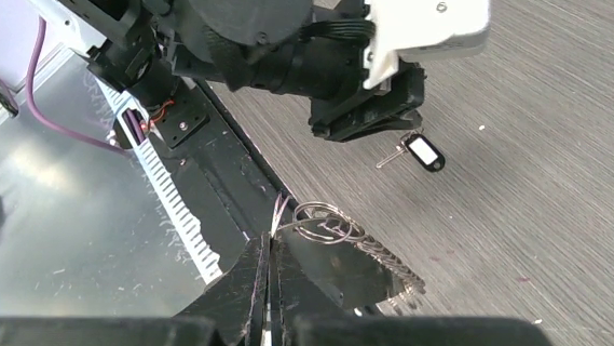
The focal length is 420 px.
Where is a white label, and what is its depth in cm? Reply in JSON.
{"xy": [420, 147], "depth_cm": 42.9}
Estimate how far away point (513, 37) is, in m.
0.431
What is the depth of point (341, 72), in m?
0.257
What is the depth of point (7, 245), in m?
0.647
